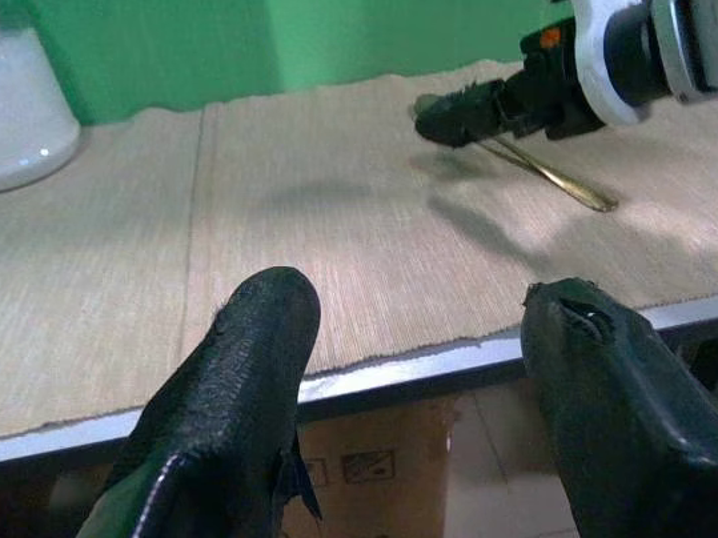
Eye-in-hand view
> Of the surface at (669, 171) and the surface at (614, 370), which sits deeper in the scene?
The surface at (669, 171) is further.
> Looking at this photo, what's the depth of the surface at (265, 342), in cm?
About 7.5 cm.
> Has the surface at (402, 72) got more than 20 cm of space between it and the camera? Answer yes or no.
yes
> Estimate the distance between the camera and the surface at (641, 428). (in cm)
Around 6.2 cm.
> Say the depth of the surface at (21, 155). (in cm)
Depth: 40.5 cm.
